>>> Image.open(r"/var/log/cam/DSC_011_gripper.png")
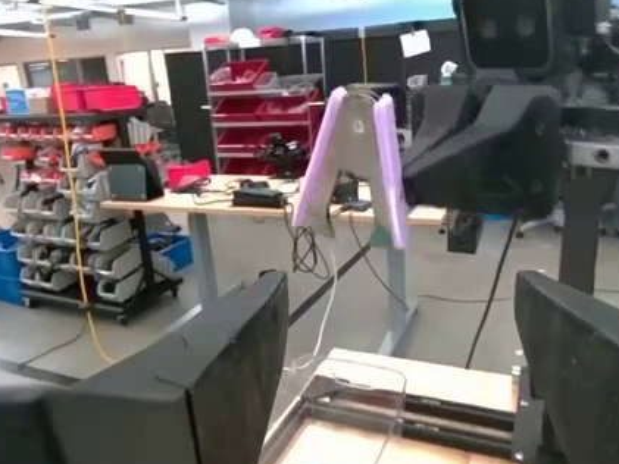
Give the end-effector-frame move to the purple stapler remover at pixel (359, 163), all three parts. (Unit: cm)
1 centimeter to the left; 2 centimeters up; 5 centimeters forward
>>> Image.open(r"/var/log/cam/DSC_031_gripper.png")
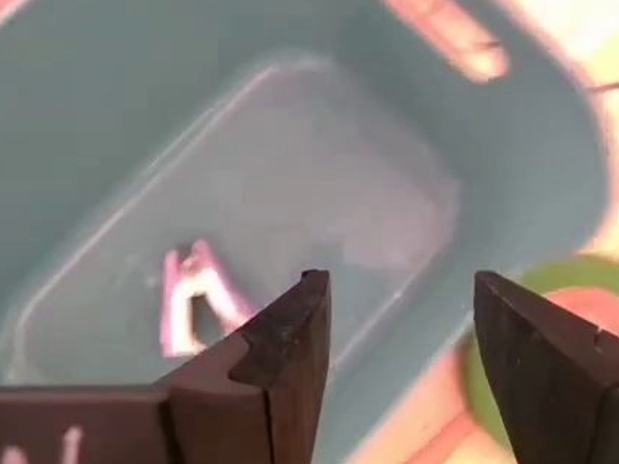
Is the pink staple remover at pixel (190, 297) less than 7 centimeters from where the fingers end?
no
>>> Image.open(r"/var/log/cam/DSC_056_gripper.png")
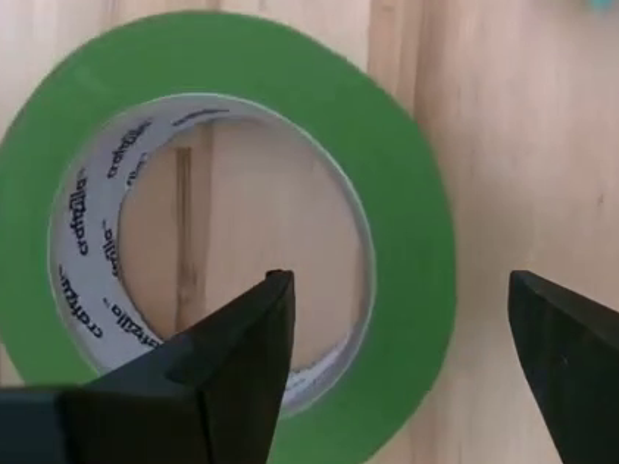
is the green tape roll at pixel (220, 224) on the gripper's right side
no
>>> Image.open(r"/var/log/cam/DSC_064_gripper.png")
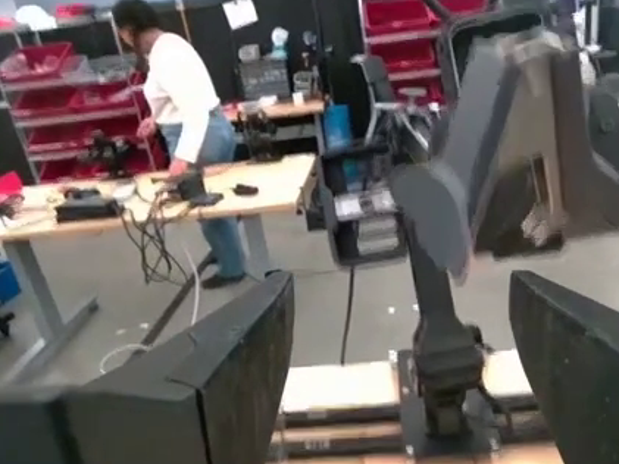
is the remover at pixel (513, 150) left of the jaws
no
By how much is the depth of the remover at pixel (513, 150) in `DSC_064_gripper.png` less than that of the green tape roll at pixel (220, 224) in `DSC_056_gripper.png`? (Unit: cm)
3 centimeters
